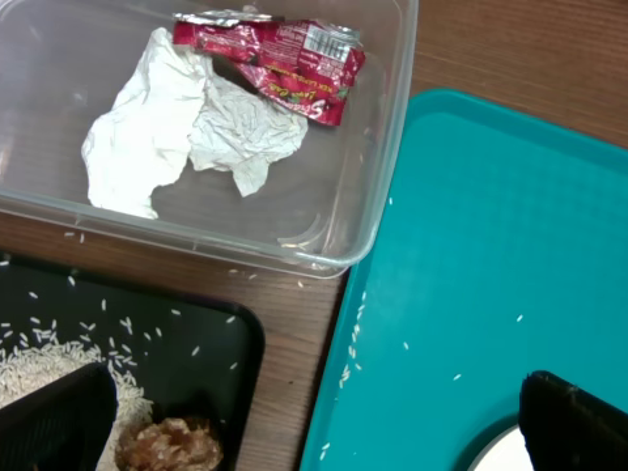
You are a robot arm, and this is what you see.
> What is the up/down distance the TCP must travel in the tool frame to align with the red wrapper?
Move 5.3cm up.
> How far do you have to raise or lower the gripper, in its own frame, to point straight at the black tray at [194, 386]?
Move the gripper 15.7cm down.
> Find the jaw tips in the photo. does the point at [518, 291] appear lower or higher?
The point at [518, 291] is higher in the photo.
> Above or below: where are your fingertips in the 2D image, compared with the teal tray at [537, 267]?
The fingertips appear below the teal tray at [537, 267] in the 2D image.
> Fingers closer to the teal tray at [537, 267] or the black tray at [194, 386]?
Go with the black tray.
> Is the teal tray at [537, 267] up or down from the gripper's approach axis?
Shift down.
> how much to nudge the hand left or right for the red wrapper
Should be 1.5cm to the left.
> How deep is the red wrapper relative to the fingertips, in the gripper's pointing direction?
27.1cm along the approach axis.
